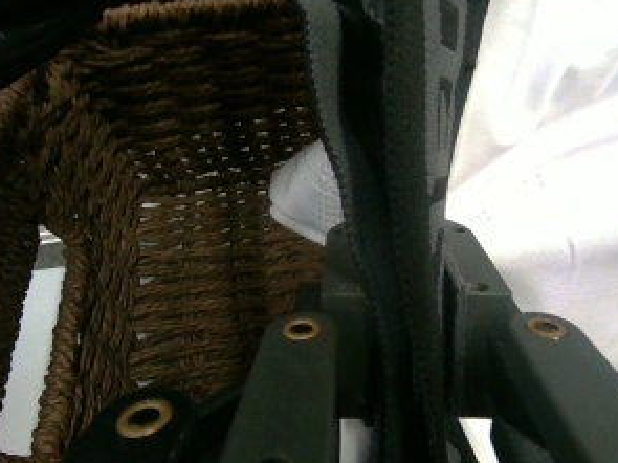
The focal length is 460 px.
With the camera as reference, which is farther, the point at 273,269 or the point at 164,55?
the point at 273,269

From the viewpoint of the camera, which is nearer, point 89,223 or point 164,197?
point 89,223

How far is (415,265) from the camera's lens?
2.70 inches

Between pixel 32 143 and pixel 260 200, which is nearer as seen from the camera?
pixel 32 143

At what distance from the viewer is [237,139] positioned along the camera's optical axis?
267mm

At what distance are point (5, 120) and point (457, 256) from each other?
0.526 ft

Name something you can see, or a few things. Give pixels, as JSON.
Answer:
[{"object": "dark elastic band", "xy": [403, 105]}]

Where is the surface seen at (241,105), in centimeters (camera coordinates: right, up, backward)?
(-3.5, 6.8, -25.0)

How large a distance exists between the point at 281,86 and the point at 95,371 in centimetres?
15.9

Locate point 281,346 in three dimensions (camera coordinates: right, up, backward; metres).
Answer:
(-0.004, -0.017, -0.068)

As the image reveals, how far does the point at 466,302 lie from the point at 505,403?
17mm

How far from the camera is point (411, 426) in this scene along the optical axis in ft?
0.24

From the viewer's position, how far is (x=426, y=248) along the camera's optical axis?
0.07 meters

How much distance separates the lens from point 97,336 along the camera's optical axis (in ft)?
0.64

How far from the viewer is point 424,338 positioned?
0.231 ft

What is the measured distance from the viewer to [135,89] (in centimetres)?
23.1

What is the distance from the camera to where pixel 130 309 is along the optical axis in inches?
9.37
